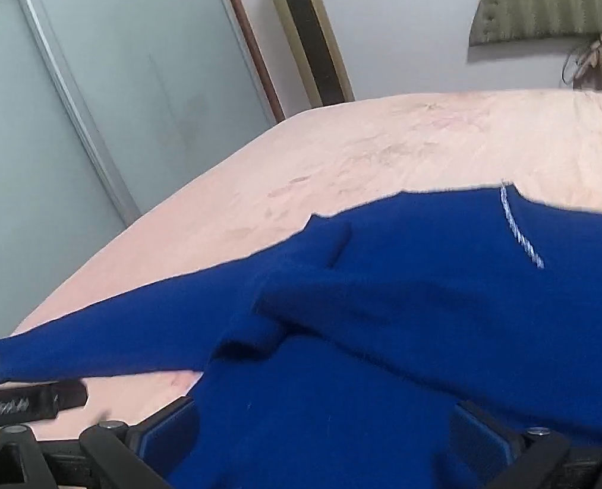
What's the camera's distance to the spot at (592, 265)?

231 mm

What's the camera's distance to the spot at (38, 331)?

404 mm

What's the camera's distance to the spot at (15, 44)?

740 mm

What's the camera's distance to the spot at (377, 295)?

252 mm

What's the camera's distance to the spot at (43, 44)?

781 mm

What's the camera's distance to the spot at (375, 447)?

180 mm

